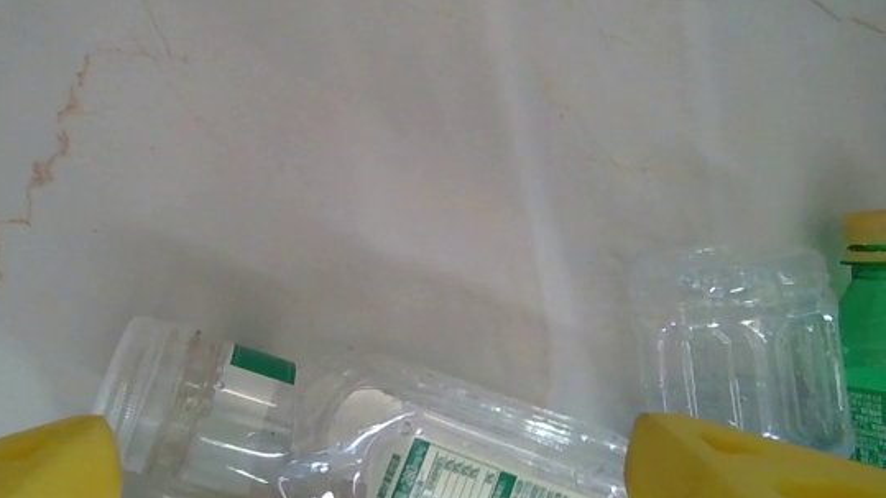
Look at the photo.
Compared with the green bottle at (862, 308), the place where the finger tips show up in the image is lower.
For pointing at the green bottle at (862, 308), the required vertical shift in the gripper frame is down.
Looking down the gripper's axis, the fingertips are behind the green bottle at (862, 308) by 133 mm.
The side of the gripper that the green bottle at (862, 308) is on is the right.
